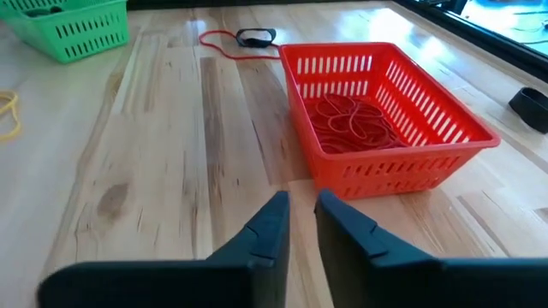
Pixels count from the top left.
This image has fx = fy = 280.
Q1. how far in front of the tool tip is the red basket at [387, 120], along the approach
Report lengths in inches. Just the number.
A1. 6.1

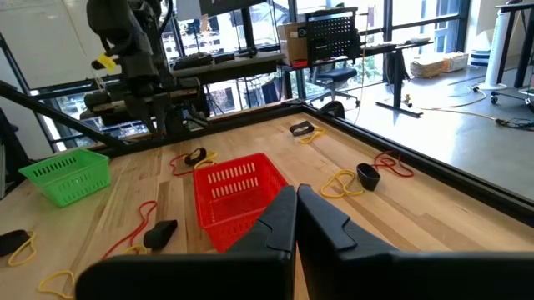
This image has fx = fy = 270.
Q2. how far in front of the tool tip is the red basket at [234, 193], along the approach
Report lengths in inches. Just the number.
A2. 11.3

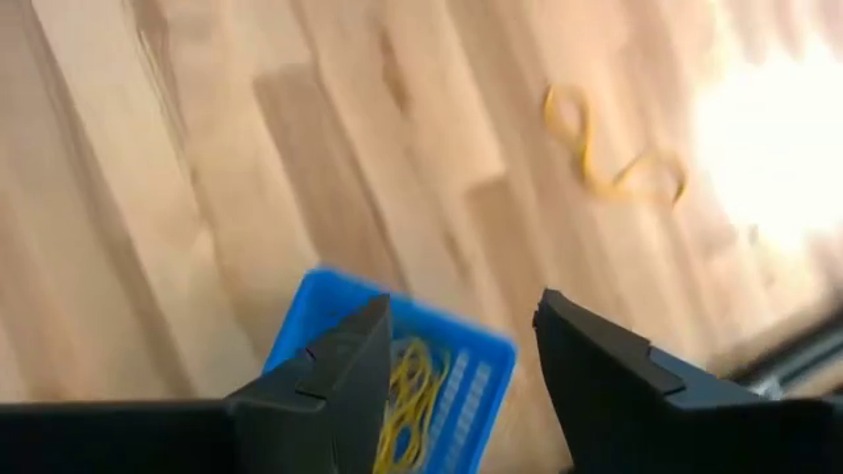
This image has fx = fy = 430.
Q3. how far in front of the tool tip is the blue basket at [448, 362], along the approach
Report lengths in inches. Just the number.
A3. 4.8

